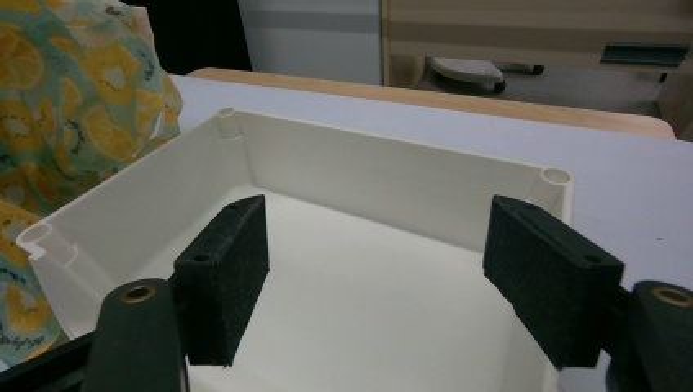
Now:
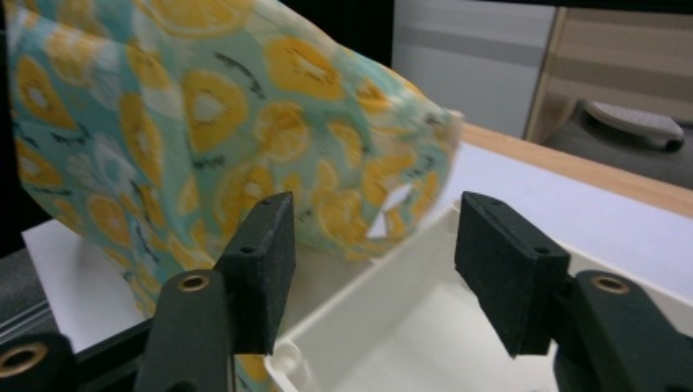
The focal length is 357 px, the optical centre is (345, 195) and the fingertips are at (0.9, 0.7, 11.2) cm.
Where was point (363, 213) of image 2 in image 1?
[111, 115]
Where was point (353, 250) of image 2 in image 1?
[127, 160]
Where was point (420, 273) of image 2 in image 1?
[206, 174]
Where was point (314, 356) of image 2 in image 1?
[88, 242]
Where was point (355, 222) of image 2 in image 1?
[115, 131]
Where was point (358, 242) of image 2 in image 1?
[129, 151]
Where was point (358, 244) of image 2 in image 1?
[130, 153]
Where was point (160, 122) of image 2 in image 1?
out of view
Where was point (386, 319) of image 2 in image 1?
[178, 215]
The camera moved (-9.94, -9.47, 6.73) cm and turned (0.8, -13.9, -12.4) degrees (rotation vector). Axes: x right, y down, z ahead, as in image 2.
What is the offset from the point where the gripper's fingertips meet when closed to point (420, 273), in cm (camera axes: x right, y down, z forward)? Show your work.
Same point in image 1: (206, 174)
Lens distortion: small
Without the rotation = (206, 174) rotated by (-0.8, 13.9, 12.4) degrees = (305, 161)
Shift in x = 305 - 420 = -115 px
Pixels from centre = 305 - 345 = -40 px
Depth = (focal length · move right - pixels from centre · move ahead) / shift = (357 · (-9.94) - (-40) · 6.73) / (-115) = (-3548.58 - (-269.2)) / (-115) = -3279.38 / (-115) = 28.5 cm
Right of the camera = (x - centre x) · depth / focal length = (420 - 345) · 28.5 / 357 = 6.0 cm
Down from the camera = (y - centre y) · depth / focal length = (273 - 195) · 28.5 / 357 = 6.2 cm
From the fingertips = (right, down, depth) - fingertips = (6.0, 6.2, 28.5) - (0.9, 0.7, 11.2) = (5.1, 5.5, 17.3) cm
Between the fingers? no
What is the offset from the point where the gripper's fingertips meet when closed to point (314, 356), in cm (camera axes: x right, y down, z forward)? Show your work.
Same point in image 1: (88, 242)
Lens distortion: small
Without the rotation = (88, 242) rotated by (-0.8, 13.9, 12.4) degrees = (197, 200)
Shift in y = 200 - 356 = -156 px
Pixels from centre = 200 - 195 = 5 px
Depth = (focal length · move down - pixels from centre · move ahead) / shift = (357 · (-9.47) - 5 · 6.73) / (-156) = (-3380.79 - 33.65) / (-156) = -3414.44 / (-156) = 21.9 cm
Right of the camera = (x - centre x) · depth / focal length = (314 - 345) · 21.9 / 357 = -1.9 cm
Down from the camera = (y - centre y) · depth / focal length = (356 - 195) · 21.9 / 357 = 9.9 cm
From the fingertips = (right, down, depth) - fingertips = (-1.9, 9.9, 21.9) - (0.9, 0.7, 11.2) = (-2.8, 9.2, 10.7) cm
Between the fingers? no
